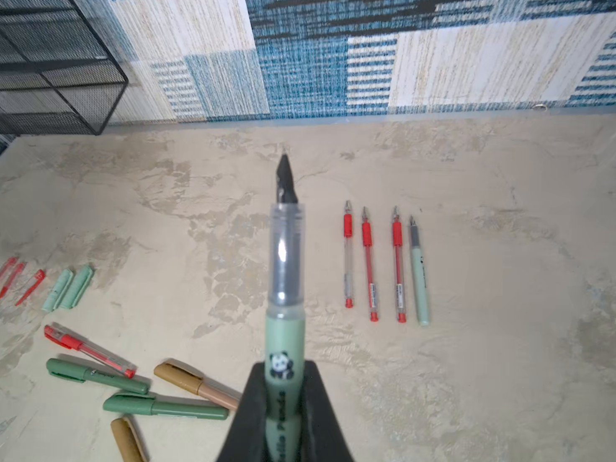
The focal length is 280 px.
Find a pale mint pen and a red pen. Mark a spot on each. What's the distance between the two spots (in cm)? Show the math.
Pale mint pen: at (417, 260), depth ≈ 32.8 cm
Red pen: at (57, 335), depth ≈ 35.9 cm
Offset across the image ≈ 45.1 cm
Depth offset = 35.9 - 32.8 = 3.1 cm
Total distance = sqrt(offset across the image^2 + depth offset^2) = sqrt(45.1^2 + 3.1^2) = 45.2 cm
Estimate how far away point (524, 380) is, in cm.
26.1
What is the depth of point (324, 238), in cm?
37.0
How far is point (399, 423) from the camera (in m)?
0.261
